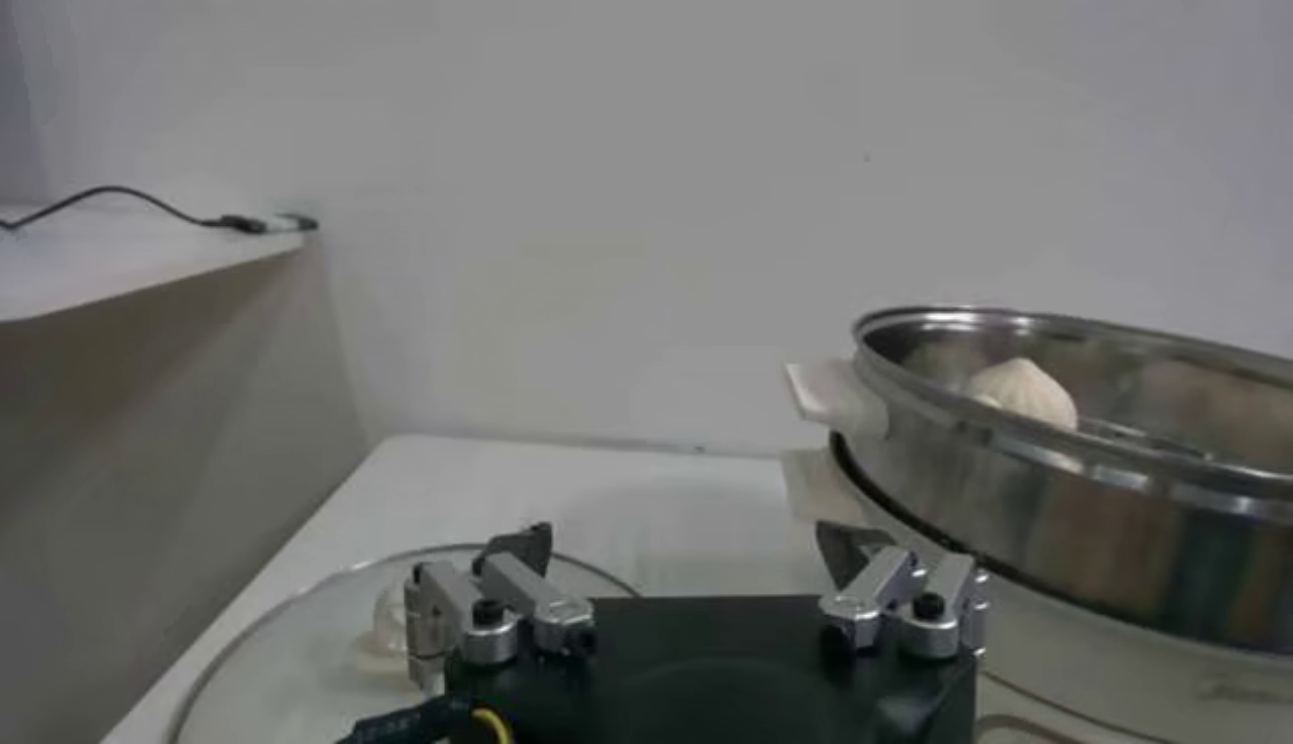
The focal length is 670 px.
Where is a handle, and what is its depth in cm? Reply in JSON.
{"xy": [837, 401], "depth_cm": 36.0}
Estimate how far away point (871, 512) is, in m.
0.353
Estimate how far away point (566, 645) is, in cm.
15.1
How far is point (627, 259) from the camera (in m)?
0.698
